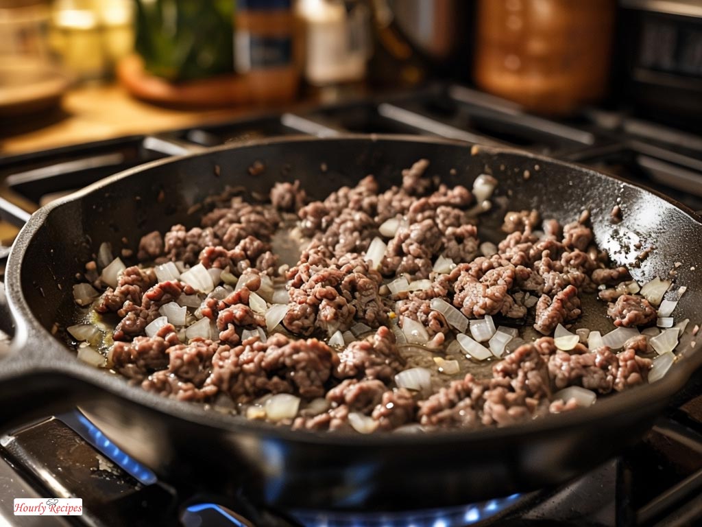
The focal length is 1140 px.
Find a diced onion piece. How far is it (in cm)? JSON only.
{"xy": [577, 396], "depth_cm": 47.6}
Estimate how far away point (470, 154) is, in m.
0.626
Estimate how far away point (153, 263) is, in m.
0.581
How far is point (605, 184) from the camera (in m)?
0.579
